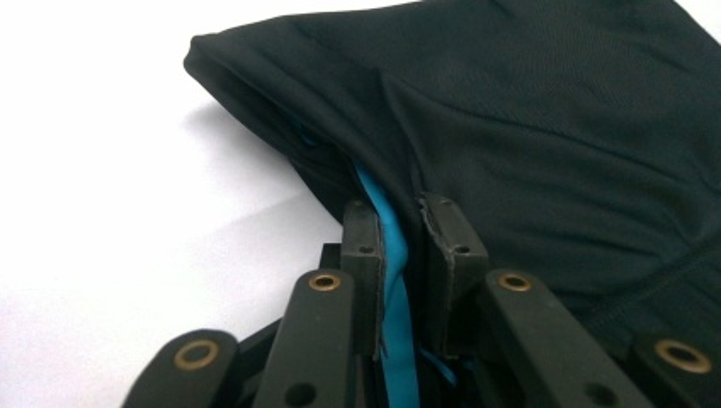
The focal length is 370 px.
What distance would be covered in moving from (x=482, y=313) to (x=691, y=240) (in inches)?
2.94

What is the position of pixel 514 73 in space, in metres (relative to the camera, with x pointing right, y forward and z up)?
(0.053, 0.124, 0.044)

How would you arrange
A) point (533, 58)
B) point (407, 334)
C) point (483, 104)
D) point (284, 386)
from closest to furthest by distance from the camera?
point (284, 386) → point (407, 334) → point (483, 104) → point (533, 58)

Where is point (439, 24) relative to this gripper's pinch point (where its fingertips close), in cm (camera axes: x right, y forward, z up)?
(1.7, 1.6, 6.9)

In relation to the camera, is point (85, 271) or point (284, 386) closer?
point (284, 386)

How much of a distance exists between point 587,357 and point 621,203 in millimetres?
69

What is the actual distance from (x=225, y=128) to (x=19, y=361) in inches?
2.91

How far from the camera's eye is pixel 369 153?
0.282 feet

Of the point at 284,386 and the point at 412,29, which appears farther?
the point at 412,29

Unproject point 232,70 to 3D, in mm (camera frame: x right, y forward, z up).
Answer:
(-30, 87, 31)

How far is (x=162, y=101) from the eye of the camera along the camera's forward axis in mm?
112

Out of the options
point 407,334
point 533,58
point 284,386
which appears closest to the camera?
point 284,386

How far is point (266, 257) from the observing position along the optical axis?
10.1 centimetres

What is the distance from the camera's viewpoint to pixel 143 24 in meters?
0.12

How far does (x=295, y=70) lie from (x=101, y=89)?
0.06 meters

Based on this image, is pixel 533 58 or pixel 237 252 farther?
pixel 533 58

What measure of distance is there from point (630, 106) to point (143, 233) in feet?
0.51

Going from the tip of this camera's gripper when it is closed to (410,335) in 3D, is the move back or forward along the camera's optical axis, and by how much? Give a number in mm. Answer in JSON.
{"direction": "back", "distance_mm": 29}

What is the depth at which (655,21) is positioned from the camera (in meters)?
0.15

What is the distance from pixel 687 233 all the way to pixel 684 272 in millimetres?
14

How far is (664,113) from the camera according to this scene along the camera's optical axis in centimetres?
12.1

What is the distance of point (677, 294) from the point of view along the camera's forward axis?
0.296 ft

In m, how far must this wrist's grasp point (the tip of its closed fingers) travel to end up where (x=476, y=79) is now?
0.05

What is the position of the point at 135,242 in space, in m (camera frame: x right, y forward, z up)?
(-0.057, 0.094, -0.010)

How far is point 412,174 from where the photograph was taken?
0.09 meters

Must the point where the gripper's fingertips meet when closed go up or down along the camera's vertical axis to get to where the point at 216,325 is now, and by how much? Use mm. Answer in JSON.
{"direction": "down", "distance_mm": 24}

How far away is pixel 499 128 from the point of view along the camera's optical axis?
0.340 feet
